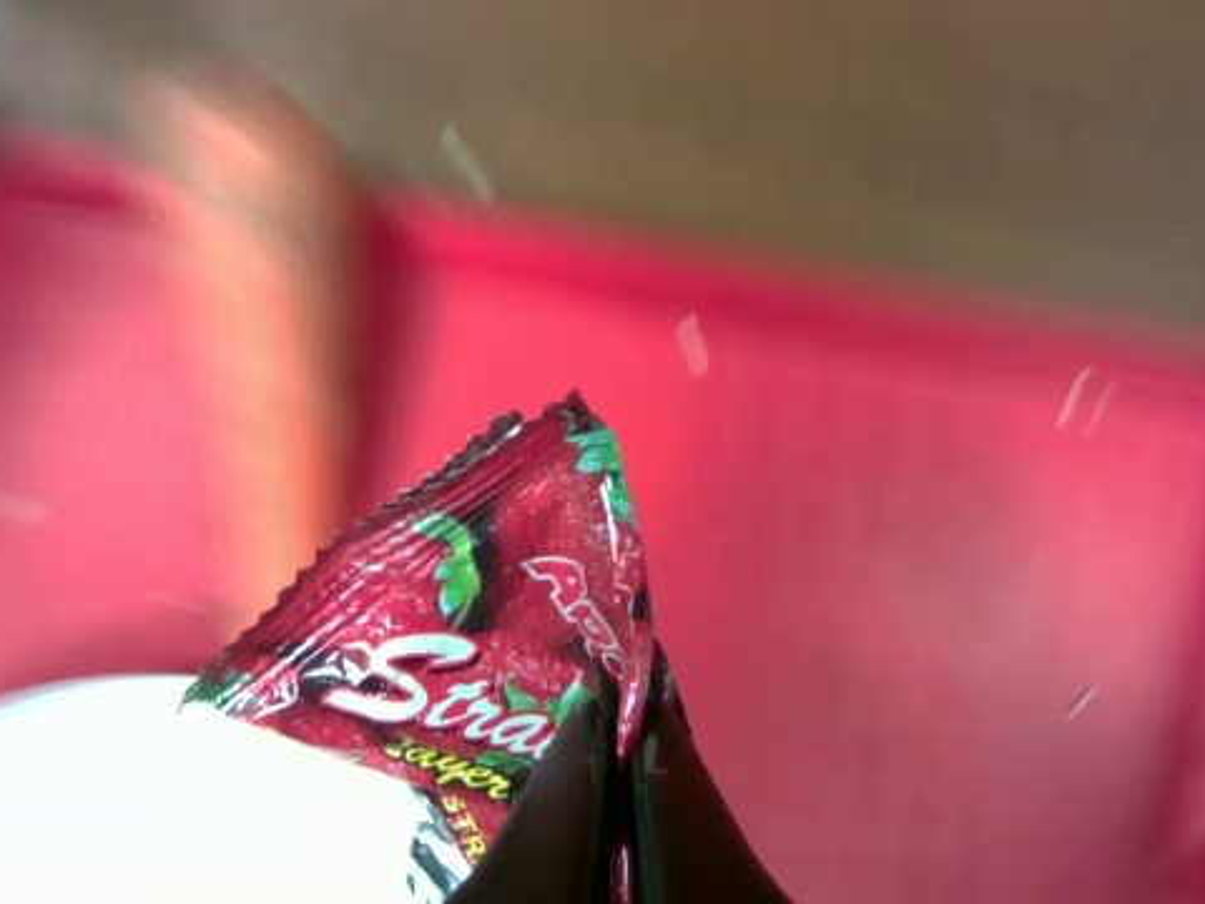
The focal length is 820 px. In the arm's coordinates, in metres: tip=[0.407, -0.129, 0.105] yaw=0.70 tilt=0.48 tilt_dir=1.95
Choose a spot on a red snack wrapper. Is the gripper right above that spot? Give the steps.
Red snack wrapper: at (483, 626)
Spot straight below the gripper: (552, 581)
Gap right in the image ≈ -0.017 m
Gap up in the image ≈ 0.011 m (as if seen from straight overhead; perspective puts the point's pixel below the landing spot)
Image right, in the arm's axes = (cos(yaw), sin(yaw)) = (cos(0.70), sin(0.70)) = (0.765, 0.644)
Image up, in the arm's axes = (-sin(yaw), cos(yaw)) = (-0.644, 0.765)
Move = gap right * image right + gap up * image up = -0.017 * (0.765, 0.644) + 0.011 * (-0.644, 0.765) = (-0.020, -0.003) m
Goal = tip + move = (0.407, -0.129) + (-0.020, -0.003) = (0.387, -0.132) m
Length of the move = sqrt((-0.020)^2 + (-0.003)^2) = 0.02022 m
Lined up (within 0.02 m)? 0.02022 >= 0.02, so no
